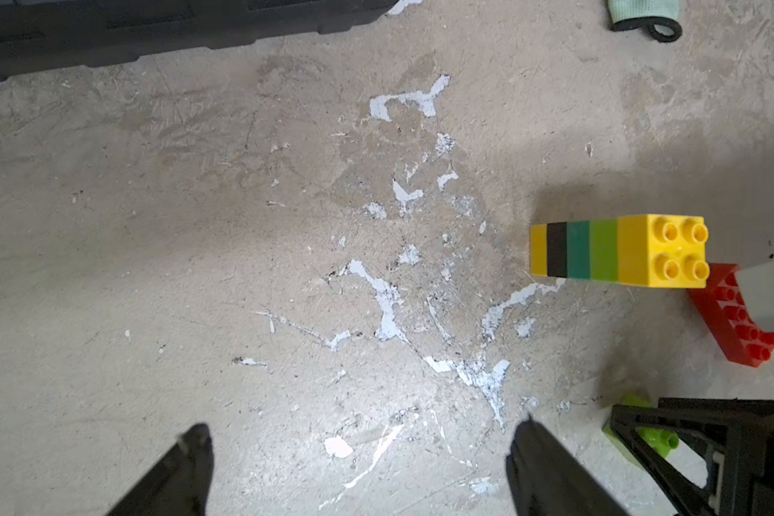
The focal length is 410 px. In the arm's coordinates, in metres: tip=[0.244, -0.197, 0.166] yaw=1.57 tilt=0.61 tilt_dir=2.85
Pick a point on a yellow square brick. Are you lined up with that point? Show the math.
Yellow square brick: pixel (659, 241)
Spot straight below the gripper: (321, 336)
Gap right in the picture ≈ 0.147 m
Gap up in the picture ≈ 0.050 m
Picture right, in the arm's axes = (cos(yaw), sin(yaw)) = (cos(1.57), sin(1.57)) = (0.001, 1.000)
Picture up, in the arm's axes = (-sin(yaw), cos(yaw)) = (-1.000, 0.001)
Move = gap right * picture right + gap up * picture up = 0.147 * (0.001, 1.000) + 0.050 * (-1.000, 0.001) = (-0.050, 0.147) m
Goal = tip + move = (0.244, -0.197) + (-0.050, 0.147) = (0.194, -0.050) m
Distance to move = sqrt((-0.050)^2 + 0.147^2) = 0.155 m
Lined up (within 0.02 m)? 0.155 >= 0.02, so no
